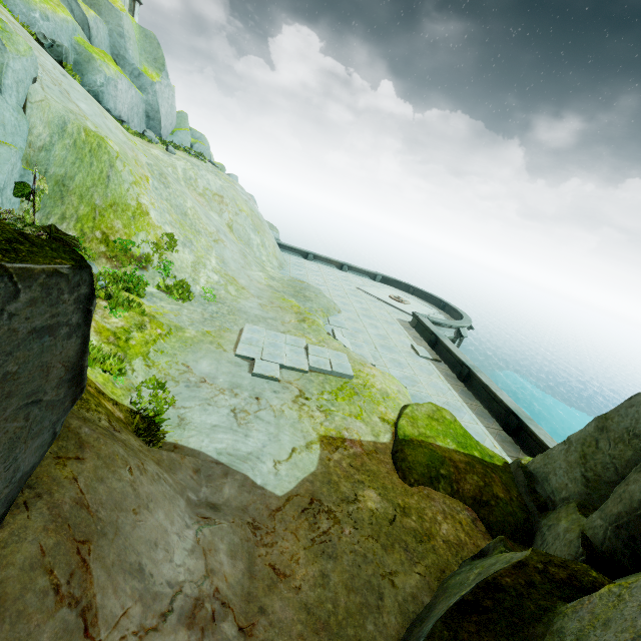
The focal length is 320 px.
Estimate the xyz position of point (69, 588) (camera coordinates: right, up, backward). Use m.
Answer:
(-1.95, -2.08, -2.49)

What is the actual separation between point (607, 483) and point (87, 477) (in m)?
9.14

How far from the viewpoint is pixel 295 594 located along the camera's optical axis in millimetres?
4574

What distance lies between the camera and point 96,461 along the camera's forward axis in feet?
10.4

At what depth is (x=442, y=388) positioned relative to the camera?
47.1 feet

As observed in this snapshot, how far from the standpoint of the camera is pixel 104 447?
3.36 metres

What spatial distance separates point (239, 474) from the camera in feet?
20.0

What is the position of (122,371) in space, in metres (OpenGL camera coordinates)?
(-4.16, -1.06, -6.74)

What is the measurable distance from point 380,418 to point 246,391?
3.95m

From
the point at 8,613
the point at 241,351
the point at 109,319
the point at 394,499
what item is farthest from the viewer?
the point at 241,351

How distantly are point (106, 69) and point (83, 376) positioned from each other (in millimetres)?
25158

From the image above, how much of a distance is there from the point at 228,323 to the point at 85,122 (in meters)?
9.15

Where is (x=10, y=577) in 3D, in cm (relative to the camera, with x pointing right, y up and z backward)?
(-214, -177, -221)

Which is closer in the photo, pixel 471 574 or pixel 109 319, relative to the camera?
pixel 471 574

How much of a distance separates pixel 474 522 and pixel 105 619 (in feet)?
23.0

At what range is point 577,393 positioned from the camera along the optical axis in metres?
79.4

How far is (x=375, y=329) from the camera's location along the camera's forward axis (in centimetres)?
1894

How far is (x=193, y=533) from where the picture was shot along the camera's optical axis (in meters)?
4.17

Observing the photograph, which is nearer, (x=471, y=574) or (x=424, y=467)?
(x=471, y=574)

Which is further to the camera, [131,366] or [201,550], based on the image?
[131,366]

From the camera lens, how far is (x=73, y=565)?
2.56 m

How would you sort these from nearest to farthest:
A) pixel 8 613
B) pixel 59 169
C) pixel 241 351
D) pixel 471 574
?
pixel 8 613, pixel 471 574, pixel 241 351, pixel 59 169

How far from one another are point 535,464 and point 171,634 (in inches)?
355
